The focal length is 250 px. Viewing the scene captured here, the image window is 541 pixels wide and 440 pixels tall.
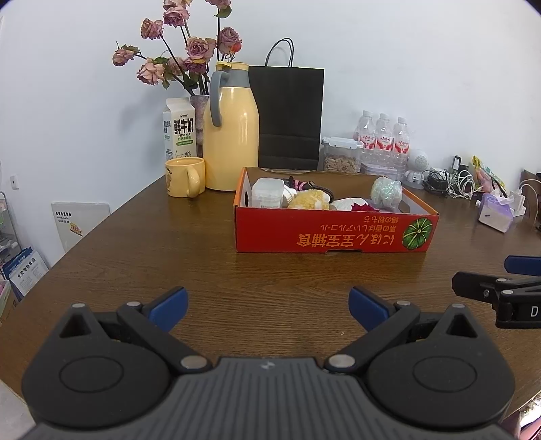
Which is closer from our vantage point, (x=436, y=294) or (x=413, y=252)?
(x=436, y=294)

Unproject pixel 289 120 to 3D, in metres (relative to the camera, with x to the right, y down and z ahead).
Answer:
(0.056, -0.290, 0.653)

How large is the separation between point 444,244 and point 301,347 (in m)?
0.37

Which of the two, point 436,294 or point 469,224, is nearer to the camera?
point 436,294

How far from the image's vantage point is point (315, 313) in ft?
0.85

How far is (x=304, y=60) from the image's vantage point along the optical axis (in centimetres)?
66.3

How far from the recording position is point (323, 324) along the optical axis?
245 millimetres

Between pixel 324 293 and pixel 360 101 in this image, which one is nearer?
pixel 324 293

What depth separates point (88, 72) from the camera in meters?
0.67

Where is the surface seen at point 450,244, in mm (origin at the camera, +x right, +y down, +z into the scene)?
(359, 35, 404)

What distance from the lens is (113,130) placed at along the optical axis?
775 millimetres

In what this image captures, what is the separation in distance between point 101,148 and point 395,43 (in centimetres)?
113.9

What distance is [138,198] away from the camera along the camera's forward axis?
545mm

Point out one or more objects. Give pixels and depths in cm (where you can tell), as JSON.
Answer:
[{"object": "glittery ball", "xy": [385, 191], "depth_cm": 41.0}, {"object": "red cardboard box", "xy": [324, 233], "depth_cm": 34.8}, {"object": "black paper bag", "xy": [290, 114], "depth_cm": 64.7}, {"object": "yellow thermos", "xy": [230, 135], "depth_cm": 53.9}, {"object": "clear plastic tub", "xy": [267, 192]}, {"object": "yellow plush toy", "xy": [309, 199], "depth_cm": 39.4}]

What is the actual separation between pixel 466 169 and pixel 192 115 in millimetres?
947

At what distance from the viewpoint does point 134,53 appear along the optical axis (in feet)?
1.68

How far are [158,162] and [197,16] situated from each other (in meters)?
0.55

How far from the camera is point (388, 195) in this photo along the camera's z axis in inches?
16.10
